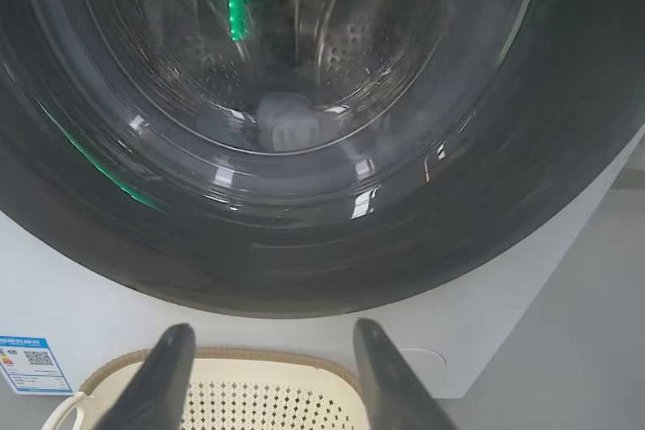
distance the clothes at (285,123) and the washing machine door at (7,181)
19.8 cm
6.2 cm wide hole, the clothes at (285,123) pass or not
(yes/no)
yes
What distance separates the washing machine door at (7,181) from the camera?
26.2 cm
